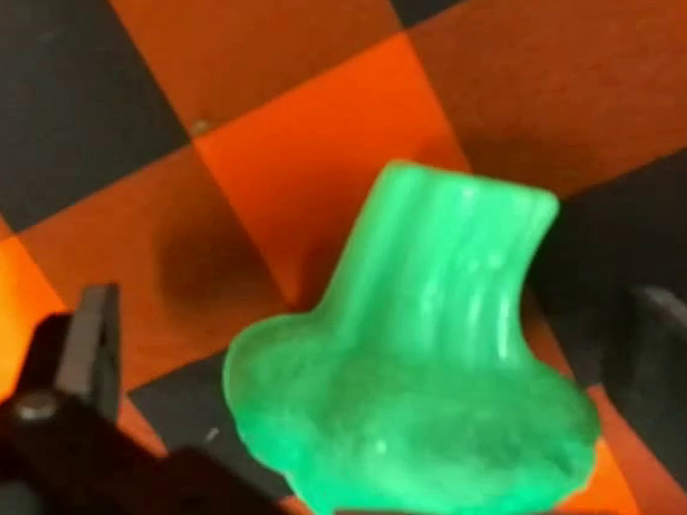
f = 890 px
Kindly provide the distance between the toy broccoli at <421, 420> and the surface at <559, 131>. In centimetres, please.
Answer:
Roughly 5.9 cm.
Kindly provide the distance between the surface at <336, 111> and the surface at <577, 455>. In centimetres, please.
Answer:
Roughly 6.7 cm.
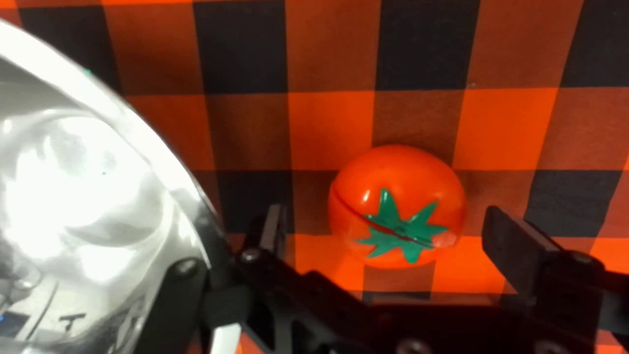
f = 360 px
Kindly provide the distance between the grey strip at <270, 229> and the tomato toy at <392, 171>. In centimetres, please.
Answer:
Roughly 6.0 cm.
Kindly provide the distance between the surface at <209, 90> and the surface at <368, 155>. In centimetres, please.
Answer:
Roughly 8.4 cm.
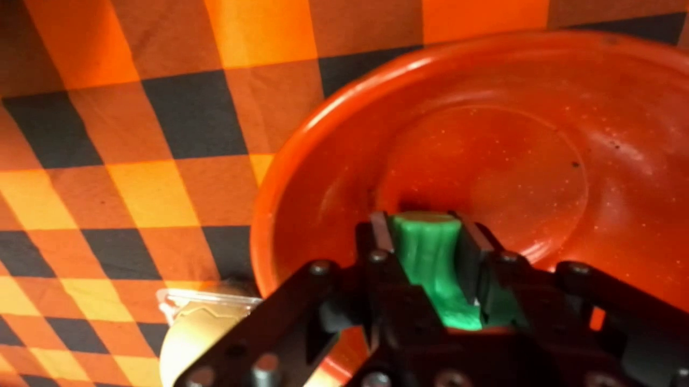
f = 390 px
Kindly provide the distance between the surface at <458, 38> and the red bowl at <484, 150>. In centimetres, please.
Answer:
Roughly 4.4 cm.
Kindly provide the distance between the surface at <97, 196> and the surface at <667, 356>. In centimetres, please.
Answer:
Roughly 24.6 cm.
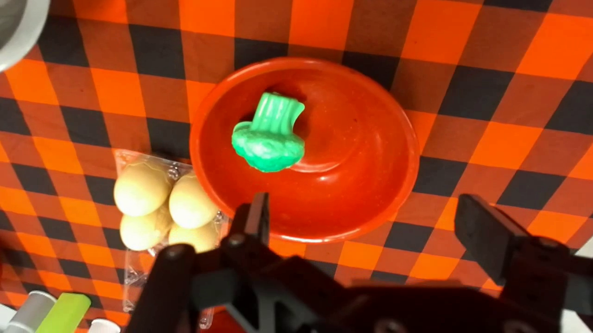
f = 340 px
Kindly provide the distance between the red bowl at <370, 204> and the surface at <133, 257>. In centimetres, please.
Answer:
Roughly 27.6 cm.
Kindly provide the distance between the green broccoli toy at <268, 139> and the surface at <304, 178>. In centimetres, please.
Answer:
Roughly 7.5 cm.
